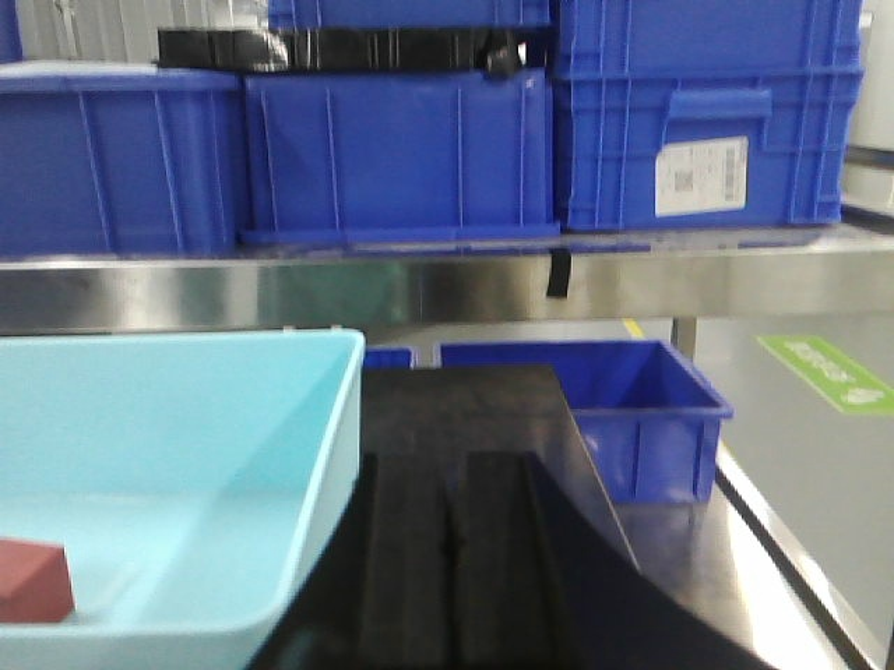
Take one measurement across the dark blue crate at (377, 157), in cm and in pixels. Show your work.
Real size ~ 32.4 cm
Opposite edges: (251, 160), (550, 153)
Size in the image = sqrt((550 - 251)**2 + (160 - 153)**2) = 299 px
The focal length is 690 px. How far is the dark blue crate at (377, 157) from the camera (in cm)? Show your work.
Distance from the camera = focal length * real size / size in the image = 690 * 32.4 / 299 = 74.8 cm
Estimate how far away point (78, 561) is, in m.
0.364
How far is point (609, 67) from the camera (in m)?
0.738
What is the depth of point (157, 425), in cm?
41.3
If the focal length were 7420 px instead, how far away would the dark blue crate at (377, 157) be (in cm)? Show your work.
Distance from the camera = focal length * real size / size in the image = 7420 * 32.4 / 299 = 804.0 cm
